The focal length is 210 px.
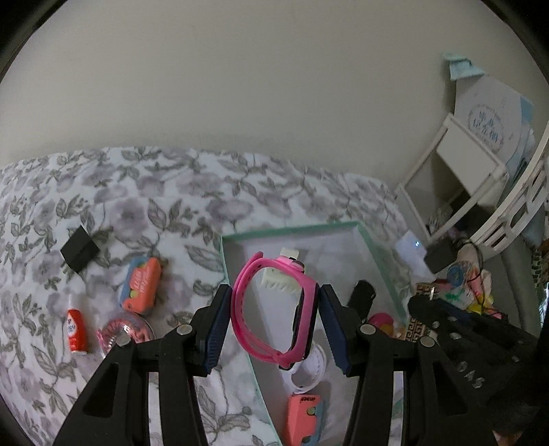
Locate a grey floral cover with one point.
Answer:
(136, 191)

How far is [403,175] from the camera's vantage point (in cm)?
52.7

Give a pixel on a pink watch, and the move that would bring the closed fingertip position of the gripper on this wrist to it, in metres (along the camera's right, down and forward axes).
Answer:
[274,308], offset (0.002, 0.056, 0.122)

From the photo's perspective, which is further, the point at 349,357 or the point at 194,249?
the point at 194,249

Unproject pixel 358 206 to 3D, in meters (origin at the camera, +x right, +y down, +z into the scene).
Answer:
(0.182, -0.064, 0.423)

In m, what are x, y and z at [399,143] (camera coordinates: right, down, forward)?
(0.328, -0.241, 0.441)

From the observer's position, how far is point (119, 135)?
0.33 m

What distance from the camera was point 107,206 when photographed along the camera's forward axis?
255 mm

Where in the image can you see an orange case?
(303, 418)

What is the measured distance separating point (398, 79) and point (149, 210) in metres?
0.55

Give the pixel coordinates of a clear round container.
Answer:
[125,335]

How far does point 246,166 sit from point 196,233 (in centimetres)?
18.1

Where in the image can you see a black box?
(79, 253)

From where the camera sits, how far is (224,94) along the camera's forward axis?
0.33 meters

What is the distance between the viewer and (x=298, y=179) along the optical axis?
0.41 m

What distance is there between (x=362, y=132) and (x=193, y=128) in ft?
1.22

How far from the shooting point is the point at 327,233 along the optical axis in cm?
33.9

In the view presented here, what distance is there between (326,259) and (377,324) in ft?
0.41

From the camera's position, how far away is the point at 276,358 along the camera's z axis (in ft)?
0.32

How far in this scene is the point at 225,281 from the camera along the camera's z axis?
25.9 centimetres

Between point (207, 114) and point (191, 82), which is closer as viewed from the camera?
point (191, 82)

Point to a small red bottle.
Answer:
[77, 331]

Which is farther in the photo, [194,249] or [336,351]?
[194,249]
